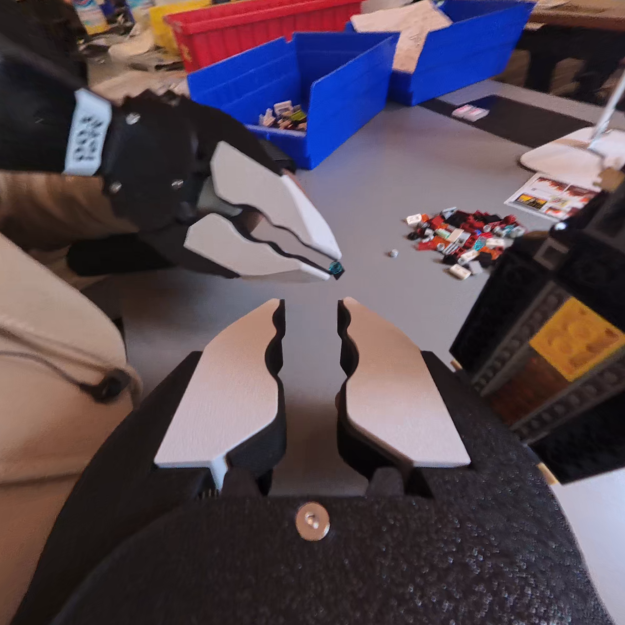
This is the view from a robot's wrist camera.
1. From where this photo was taken, how far away is the surface at (504, 395)? Reply in plain English.
Close to 4.6 inches.
2. is the camera less than 8 inches away from the grey table at (396, 185)
No.
3. Find the difference in distance from the camera, the surface at (412, 409) versus the surface at (527, 567). Reply in plain English.
About 1.1 inches further away.
4. is the surface at (69, 410) more distant from the lens than the surface at (121, 208)
No.
